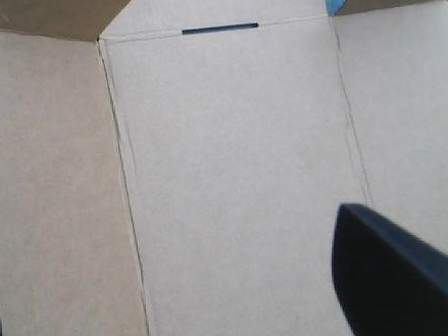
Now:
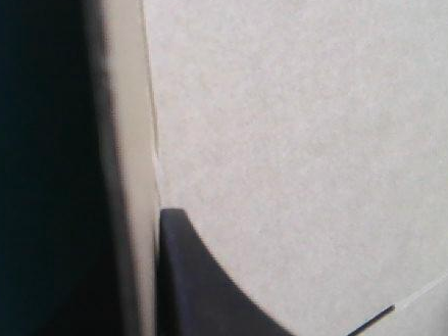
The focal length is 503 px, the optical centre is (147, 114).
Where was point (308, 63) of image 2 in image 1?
[255, 222]
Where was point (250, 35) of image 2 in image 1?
[216, 201]
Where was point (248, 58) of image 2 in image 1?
[215, 214]
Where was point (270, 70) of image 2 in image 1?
[230, 223]
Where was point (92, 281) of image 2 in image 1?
on the gripper
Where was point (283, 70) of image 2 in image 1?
[238, 224]
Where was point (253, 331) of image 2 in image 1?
on the gripper
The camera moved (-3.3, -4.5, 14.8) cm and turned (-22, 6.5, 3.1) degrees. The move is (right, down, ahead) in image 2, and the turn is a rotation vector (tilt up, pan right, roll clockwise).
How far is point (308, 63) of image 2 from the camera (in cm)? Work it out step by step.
In image 1: (255, 222)
Lens distortion: small
Without the rotation = (255, 222) rotated by (22, -6.5, -3.1) degrees = (196, 22)
Disparity in x = 196 − 308 = -112 px
Pixels from centre = 196 − 147 = 49 px
Depth = (focal length × move right − pixels from centre × move ahead) ÷ disparity = (503 × (-3.3) − 49 × 14.8) ÷ (-112) = (-1659.9 − 725.2) ÷ (-112) = -2385.1 ÷ (-112) = 21.3 cm
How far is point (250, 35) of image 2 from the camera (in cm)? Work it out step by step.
In image 1: (216, 201)
Lens distortion: small
Without the rotation = (216, 201) rotated by (22, -6.5, -3.1) degrees = (157, 3)
Disparity in x = 157 − 250 = -93 px
Pixels from centre = 157 − 147 = 10 px
Depth = (focal length × move right − pixels from centre × move ahead) ÷ disparity = (503 × (-3.3) − 10 × 14.8) ÷ (-93) = (-1659.9 − 148) ÷ (-93) = -1807.9 ÷ (-93) = 19.4 cm
